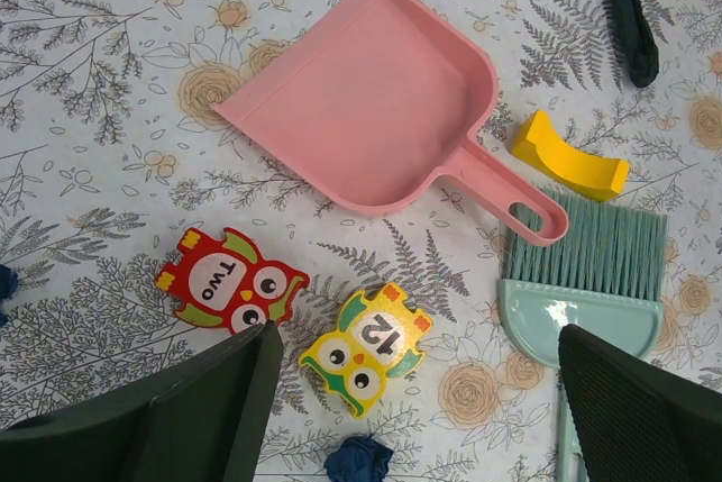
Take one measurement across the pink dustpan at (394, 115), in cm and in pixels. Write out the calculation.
Actual span ≈ 20.3 cm
Opposite edges: (298, 41), (555, 240)
Span in the image = sqrt((555 - 298)^2 + (240 - 41)^2) = 325 px
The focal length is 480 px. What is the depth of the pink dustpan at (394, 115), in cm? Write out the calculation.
Distance = focal length * actual span / span in the image = 480 * 20.3 / 325 = 30.0 cm
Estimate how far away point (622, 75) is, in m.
0.366
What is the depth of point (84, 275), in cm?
25.5
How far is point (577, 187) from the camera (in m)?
0.334
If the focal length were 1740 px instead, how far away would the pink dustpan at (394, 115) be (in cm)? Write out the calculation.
Distance = focal length * actual span / span in the image = 1740 * 20.3 / 325 = 108.7 cm
